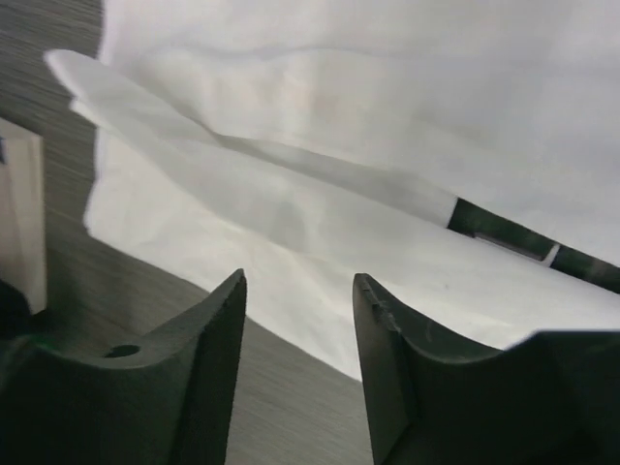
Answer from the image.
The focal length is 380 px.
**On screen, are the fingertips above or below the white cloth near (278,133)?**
Below.

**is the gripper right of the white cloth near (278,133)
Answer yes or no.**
Yes.

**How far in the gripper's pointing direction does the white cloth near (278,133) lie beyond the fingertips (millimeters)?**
77 millimeters.

